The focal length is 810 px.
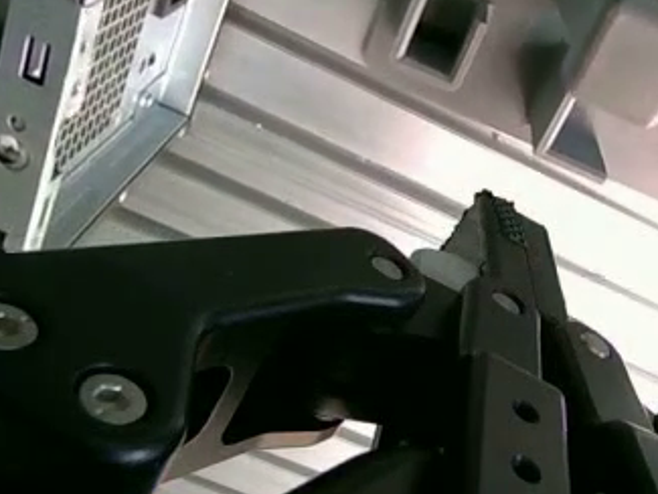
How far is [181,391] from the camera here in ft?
0.265

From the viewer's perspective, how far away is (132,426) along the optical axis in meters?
0.075

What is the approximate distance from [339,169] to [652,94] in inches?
7.95

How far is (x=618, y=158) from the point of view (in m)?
0.357

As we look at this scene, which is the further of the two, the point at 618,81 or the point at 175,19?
the point at 175,19

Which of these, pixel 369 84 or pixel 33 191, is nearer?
pixel 33 191

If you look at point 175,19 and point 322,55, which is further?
point 322,55

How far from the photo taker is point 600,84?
0.680ft

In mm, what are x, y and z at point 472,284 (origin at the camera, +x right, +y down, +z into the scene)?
(23, 6, 124)

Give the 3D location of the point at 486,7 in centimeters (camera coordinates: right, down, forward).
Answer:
(6.3, -9.5, 31.8)

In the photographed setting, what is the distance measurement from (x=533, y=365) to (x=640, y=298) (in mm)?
320

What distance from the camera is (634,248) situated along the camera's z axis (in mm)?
383

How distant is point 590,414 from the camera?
105 millimetres

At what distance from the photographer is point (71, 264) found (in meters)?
0.093

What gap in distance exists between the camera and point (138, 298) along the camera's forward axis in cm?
9.1

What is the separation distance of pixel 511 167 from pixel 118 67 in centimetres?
17.8

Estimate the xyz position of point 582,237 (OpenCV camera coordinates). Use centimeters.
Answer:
(12.5, -0.5, 38.6)

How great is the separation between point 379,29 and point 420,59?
0.139 ft

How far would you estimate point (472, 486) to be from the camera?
0.077 meters

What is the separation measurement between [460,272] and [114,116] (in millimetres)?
217

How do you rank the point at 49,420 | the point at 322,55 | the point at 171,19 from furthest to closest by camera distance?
the point at 322,55
the point at 171,19
the point at 49,420

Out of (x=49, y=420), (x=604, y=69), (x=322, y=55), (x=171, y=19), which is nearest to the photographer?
(x=49, y=420)

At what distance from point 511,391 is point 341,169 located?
302 millimetres
